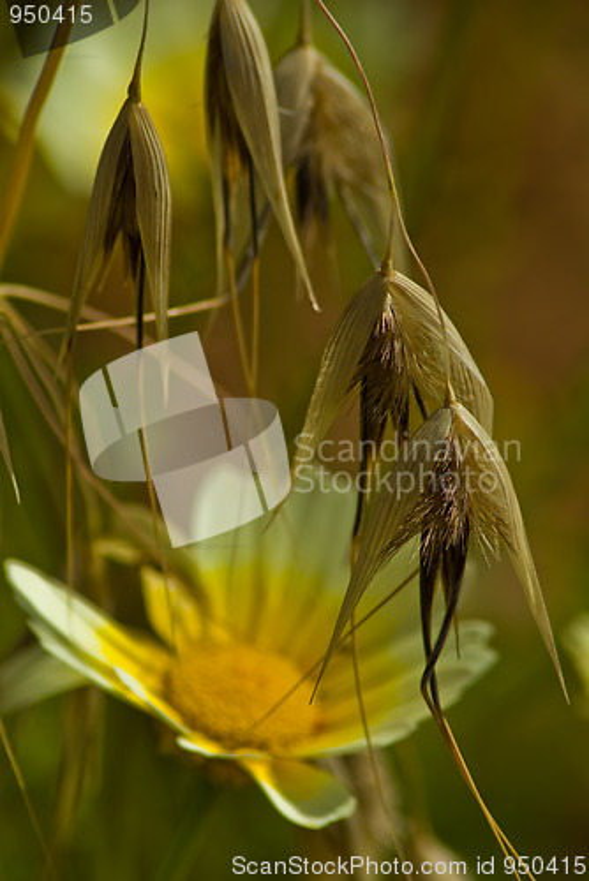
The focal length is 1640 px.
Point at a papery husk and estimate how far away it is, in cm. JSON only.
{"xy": [127, 214], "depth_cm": 14.0}
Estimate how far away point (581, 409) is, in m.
0.25
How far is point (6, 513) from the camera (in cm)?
23.0
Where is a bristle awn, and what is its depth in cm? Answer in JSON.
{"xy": [147, 460], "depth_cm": 13.5}
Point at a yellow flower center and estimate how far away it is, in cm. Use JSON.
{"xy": [242, 696], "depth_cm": 18.2}
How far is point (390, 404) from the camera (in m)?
0.14
